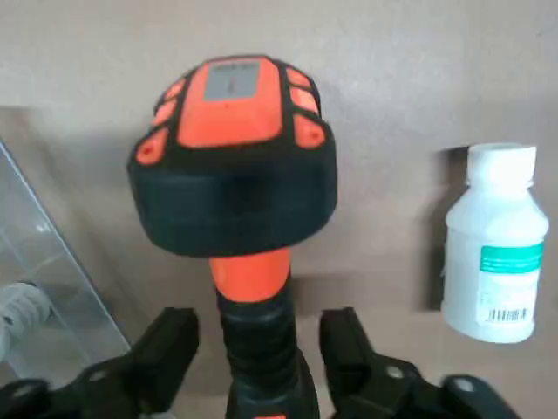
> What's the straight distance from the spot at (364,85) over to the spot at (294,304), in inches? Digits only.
5.2
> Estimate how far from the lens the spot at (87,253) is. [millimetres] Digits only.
196
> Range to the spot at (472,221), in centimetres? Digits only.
16.8
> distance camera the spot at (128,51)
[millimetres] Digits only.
167
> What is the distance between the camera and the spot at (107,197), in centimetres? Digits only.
18.7
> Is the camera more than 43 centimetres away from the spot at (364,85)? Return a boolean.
false
